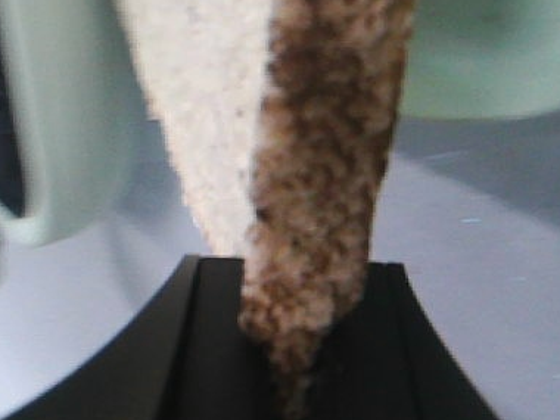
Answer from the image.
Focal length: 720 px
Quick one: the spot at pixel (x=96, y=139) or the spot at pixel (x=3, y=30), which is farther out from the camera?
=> The spot at pixel (x=96, y=139).
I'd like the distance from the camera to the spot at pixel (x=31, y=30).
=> 7.9 inches.
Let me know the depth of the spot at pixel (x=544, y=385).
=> 6.8 inches.
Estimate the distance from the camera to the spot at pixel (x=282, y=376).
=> 3.8 inches.
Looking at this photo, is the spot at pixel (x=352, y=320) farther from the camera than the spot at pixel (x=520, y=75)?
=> No.
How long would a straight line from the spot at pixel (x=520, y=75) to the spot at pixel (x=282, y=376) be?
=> 3.2 inches.
